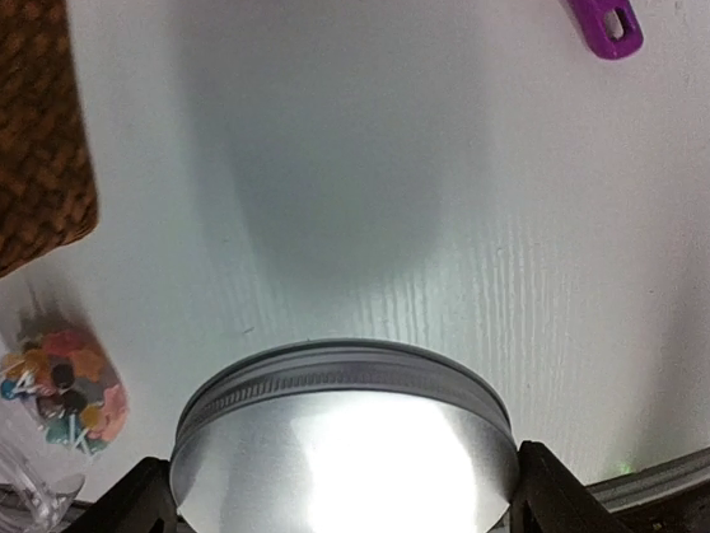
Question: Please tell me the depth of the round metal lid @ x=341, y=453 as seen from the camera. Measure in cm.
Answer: 8.2 cm

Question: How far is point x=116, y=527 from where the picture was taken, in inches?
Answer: 2.6 in

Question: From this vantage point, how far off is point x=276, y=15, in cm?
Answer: 16.1 cm

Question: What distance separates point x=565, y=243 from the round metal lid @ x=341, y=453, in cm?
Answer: 15.6 cm

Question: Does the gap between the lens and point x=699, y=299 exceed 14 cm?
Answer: yes

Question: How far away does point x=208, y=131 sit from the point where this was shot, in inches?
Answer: 7.0 in

